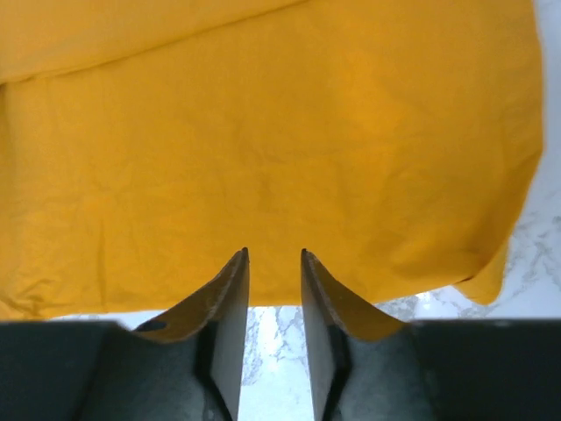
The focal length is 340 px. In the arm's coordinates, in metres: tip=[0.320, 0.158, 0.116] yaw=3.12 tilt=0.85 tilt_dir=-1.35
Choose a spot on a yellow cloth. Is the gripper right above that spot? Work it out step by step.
Yellow cloth: at (178, 133)
Spot straight below the gripper: (311, 234)
Error right in the image: about -0.103 m
Error up in the image: about 0.076 m
Image right, in the arm's axes = (cos(yaw), sin(yaw)) = (cos(3.12), sin(3.12)) = (-1.000, 0.022)
Image up, in the arm's axes = (-sin(yaw), cos(yaw)) = (-0.022, -1.000)
Move = error right * image right + error up * image up = -0.103 * (-1.000, 0.022) + 0.076 * (-0.022, -1.000) = (0.101, -0.078) m
New position = tip + move = (0.320, 0.158) + (0.101, -0.078) = (0.421, 0.080) m
Distance to move = sqrt(0.101^2 + (-0.078)^2) = 0.128 m
Lined up (within 0.02 m)? 0.128 >= 0.02, so no
